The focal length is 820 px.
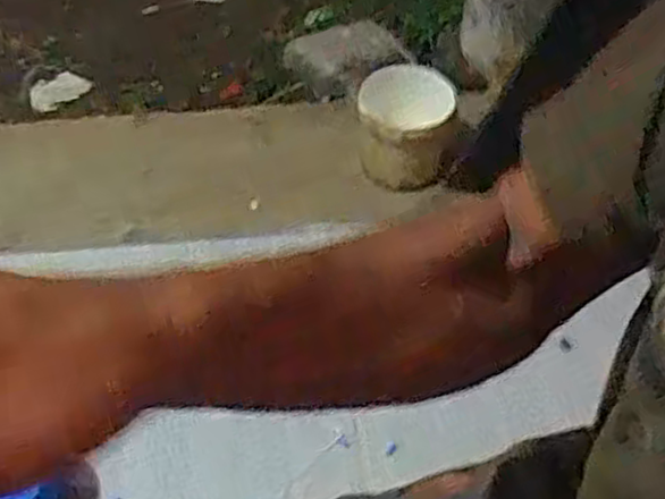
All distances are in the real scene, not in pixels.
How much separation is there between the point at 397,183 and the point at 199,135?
0.309 m

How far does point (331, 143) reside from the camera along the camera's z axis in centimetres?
125.3

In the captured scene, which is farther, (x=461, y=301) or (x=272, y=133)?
(x=272, y=133)

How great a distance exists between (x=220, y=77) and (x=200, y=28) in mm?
91

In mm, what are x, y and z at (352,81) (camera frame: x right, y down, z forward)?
(36, -304, 1459)

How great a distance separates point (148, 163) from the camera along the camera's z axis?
115.8 cm

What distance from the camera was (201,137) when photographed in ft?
3.865

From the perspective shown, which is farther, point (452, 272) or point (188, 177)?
point (188, 177)

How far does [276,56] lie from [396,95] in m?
0.480

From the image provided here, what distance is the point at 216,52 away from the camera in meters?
1.464

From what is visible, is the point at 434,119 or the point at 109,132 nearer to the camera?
the point at 434,119

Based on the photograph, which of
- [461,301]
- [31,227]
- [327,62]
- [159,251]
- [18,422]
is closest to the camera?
[18,422]

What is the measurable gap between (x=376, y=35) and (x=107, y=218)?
0.614 meters

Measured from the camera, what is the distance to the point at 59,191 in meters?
1.112

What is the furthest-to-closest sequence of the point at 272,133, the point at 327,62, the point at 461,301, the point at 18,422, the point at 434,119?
the point at 327,62 > the point at 272,133 > the point at 434,119 > the point at 461,301 > the point at 18,422

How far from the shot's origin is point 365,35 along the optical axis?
4.810ft

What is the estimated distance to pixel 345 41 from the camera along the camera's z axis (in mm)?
1459

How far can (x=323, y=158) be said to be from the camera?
125.3cm

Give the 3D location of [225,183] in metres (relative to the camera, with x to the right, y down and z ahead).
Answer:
(-0.157, -0.098, 1.212)

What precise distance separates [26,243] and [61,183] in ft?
0.295

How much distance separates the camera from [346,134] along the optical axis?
49.45 inches

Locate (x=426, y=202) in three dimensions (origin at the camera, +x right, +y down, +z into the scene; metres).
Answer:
(0.127, -0.064, 1.098)

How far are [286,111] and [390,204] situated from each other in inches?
8.89
